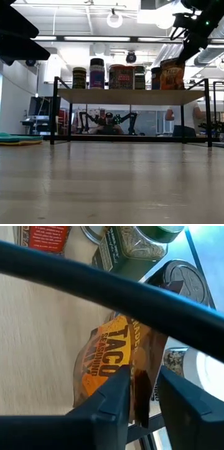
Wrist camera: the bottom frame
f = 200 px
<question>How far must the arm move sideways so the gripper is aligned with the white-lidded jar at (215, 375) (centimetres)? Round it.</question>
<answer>5 centimetres right.</answer>
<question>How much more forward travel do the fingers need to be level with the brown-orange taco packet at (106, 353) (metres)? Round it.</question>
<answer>That'd be 0.02 metres.</answer>
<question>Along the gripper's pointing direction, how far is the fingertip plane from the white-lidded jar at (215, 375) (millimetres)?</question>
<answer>17 millimetres forward.</answer>
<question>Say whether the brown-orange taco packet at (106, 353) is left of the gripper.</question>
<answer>Yes.</answer>
